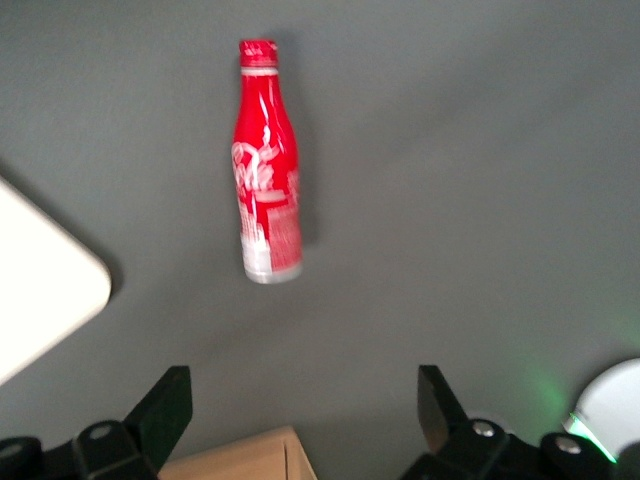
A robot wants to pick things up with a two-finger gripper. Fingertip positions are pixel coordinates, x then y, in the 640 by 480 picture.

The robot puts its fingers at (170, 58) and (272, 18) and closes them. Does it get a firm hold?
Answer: No

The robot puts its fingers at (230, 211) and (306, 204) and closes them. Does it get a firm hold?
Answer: Yes

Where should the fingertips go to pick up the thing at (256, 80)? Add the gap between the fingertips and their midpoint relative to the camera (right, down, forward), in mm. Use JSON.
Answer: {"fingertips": [[221, 168], [310, 164]], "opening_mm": 71, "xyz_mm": [-46, -60, 310]}

